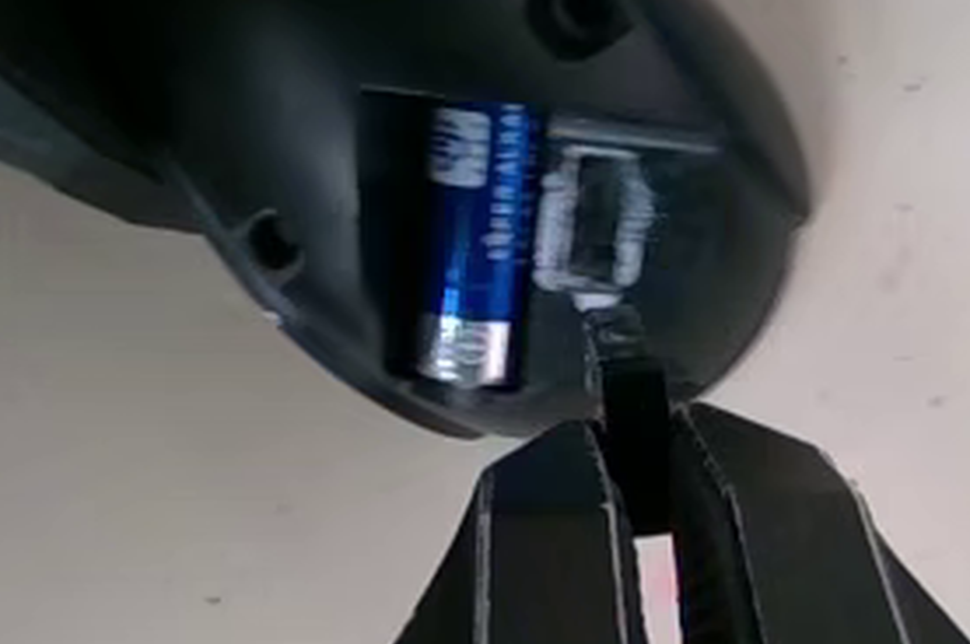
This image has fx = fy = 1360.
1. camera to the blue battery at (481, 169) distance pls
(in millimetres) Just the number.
136
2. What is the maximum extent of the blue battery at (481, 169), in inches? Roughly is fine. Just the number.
1
